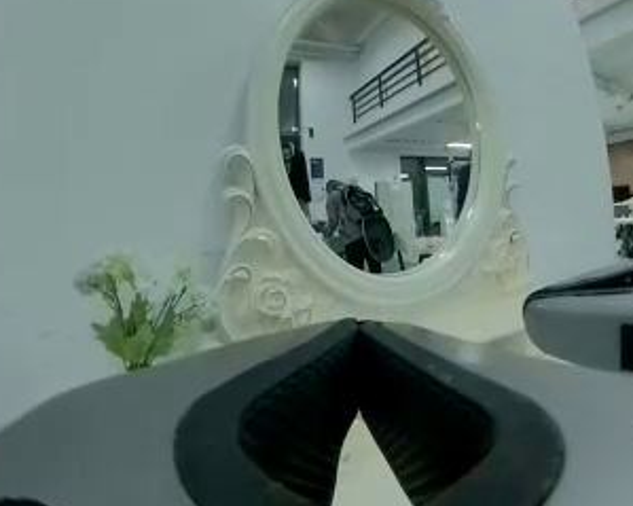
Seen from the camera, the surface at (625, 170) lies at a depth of 5.17 m.
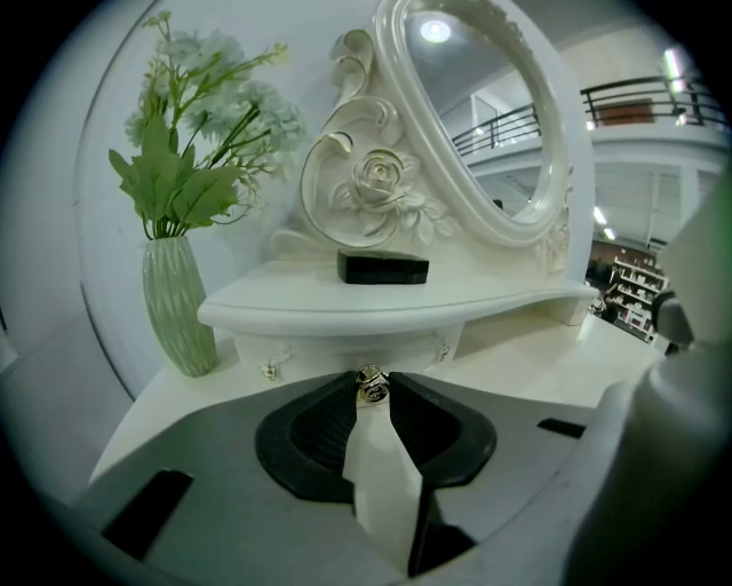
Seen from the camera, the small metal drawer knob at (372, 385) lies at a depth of 0.10 m.
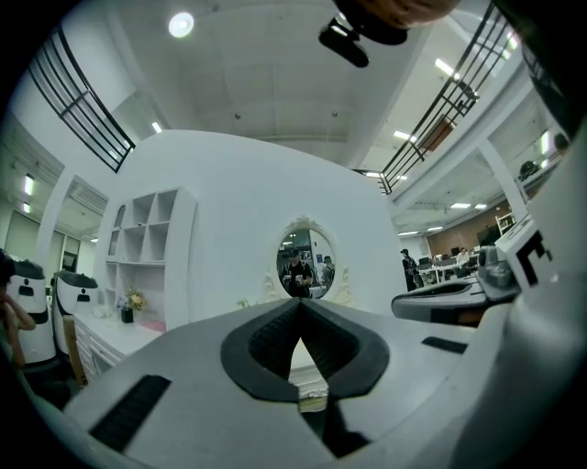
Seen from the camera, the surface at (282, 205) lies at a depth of 1.18 m.
